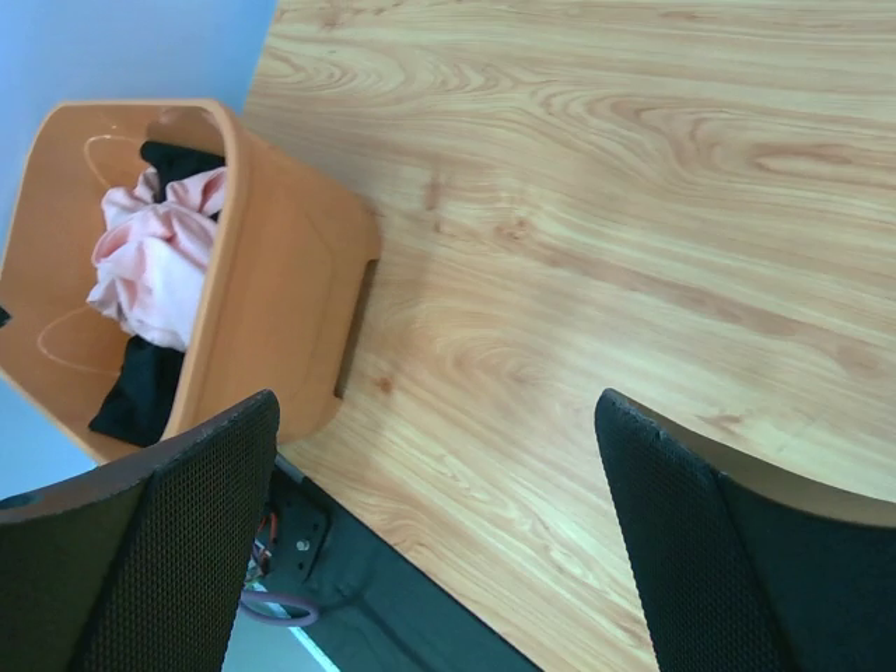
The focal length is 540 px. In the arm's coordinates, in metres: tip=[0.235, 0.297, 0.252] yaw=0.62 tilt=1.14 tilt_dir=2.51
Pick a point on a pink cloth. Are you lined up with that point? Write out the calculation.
Pink cloth: at (154, 248)
Where the gripper would land if lowered vertically: (653, 419)
Offset right in the picture ≈ -0.360 m
Offset up in the picture ≈ 0.146 m
Picture right, in the arm's axes = (cos(yaw), sin(yaw)) = (cos(0.62), sin(0.62)) = (0.814, 0.581)
Picture up, in the arm's axes = (-sin(yaw), cos(yaw)) = (-0.581, 0.814)
Move = offset right × picture right + offset up × picture up = -0.360 × (0.814, 0.581) + 0.146 × (-0.581, 0.814) = (-0.378, -0.090) m
New position = tip + move = (0.235, 0.297) + (-0.378, -0.090) = (-0.143, 0.207) m
Length of the move = √((-0.378)² + (-0.090)²) = 0.389 m
Lined up (within 0.02 m)? 0.389 ≥ 0.02, so no
